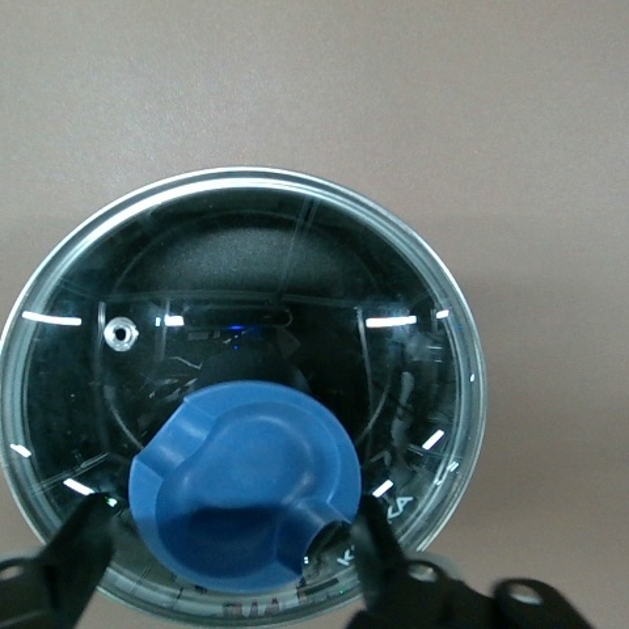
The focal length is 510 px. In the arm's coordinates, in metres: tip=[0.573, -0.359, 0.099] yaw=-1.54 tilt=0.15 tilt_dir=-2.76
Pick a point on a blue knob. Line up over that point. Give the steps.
Blue knob: pixel (241, 486)
Going straight down, the gripper lands at: (232, 512)
Offset right in the image: about 0.003 m
Offset up in the image: about 0.024 m
Image right, in the arm's axes = (cos(yaw), sin(yaw)) = (cos(-1.54), sin(-1.54)) = (0.031, -1.000)
Image up, in the arm's axes = (-sin(yaw), cos(yaw)) = (1.000, 0.031)
Move = offset right * image right + offset up * image up = 0.003 * (0.031, -1.000) + 0.024 * (1.000, 0.031) = (0.024, -0.002) m
Goal = tip + move = (0.573, -0.359) + (0.024, -0.002) = (0.597, -0.361) m
Distance to move = sqrt(0.024^2 + (-0.002)^2) = 0.024 m
Lined up to begin with (within 0.02 m)? 0.024 >= 0.02, so no
